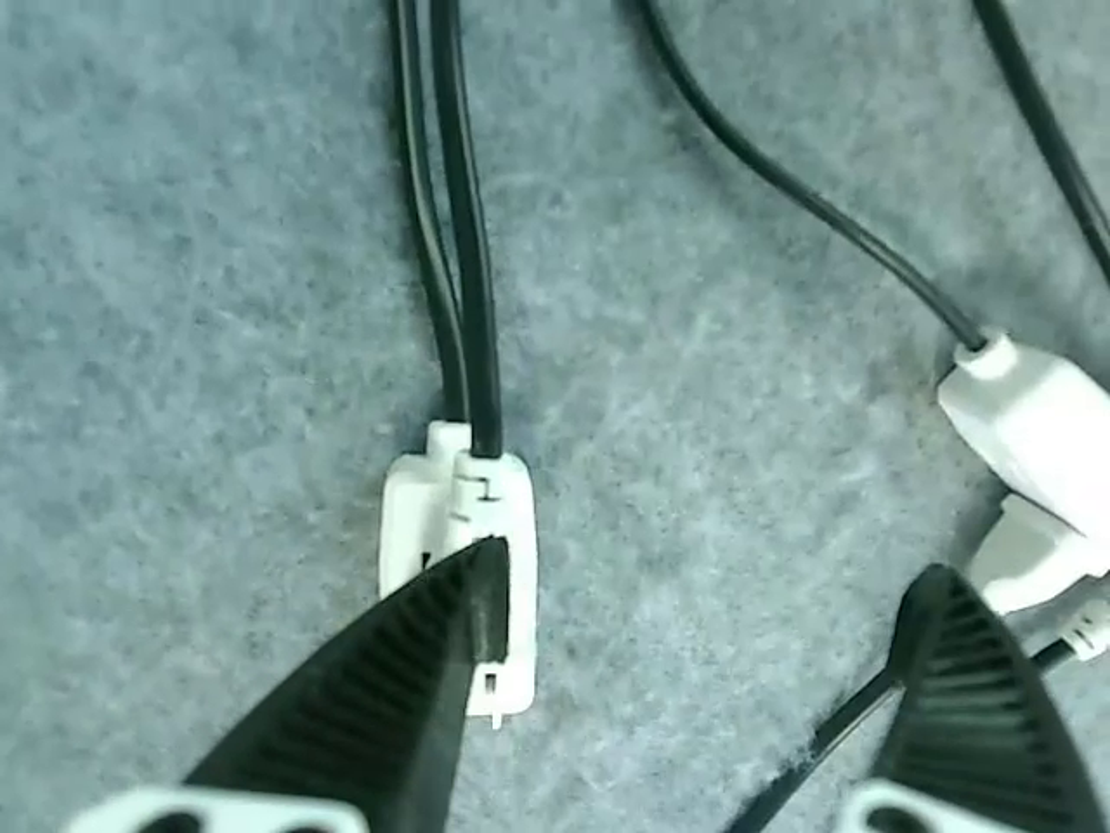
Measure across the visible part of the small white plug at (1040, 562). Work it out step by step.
Physical span ~ 2.2 cm
Opposite edges: (1013, 611), (1064, 522)
Span in the image = sqrt((1064 - 1013)**2 + (611 - 522)**2) = 103 px
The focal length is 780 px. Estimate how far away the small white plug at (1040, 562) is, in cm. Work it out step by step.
Depth = focal length * physical span / span in the image = 780 * 2.2 / 103 = 16.7 cm
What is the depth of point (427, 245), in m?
0.14
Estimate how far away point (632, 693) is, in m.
0.17
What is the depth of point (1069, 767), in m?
0.08
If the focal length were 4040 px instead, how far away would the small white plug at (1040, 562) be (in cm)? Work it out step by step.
Depth = focal length * physical span / span in the image = 4040 * 2.2 / 103 = 86.3 cm
